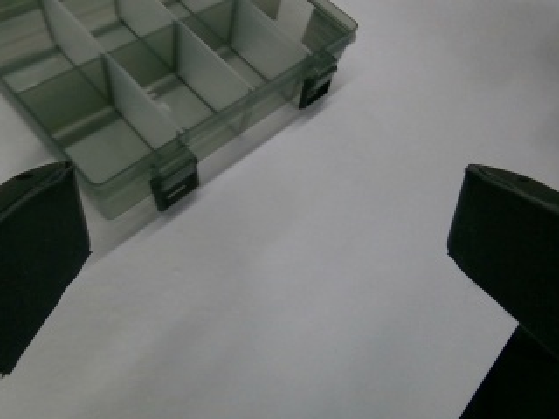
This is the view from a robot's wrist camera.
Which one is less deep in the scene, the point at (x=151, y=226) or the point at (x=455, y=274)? the point at (x=151, y=226)
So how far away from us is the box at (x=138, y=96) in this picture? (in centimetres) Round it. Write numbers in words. nineteen centimetres
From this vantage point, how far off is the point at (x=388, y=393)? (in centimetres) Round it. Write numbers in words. nineteen centimetres
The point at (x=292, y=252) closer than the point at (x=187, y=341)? no
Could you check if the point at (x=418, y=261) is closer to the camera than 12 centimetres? no
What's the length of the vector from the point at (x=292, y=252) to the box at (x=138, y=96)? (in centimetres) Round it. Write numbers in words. twelve centimetres
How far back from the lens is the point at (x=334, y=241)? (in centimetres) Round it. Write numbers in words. twenty-two centimetres
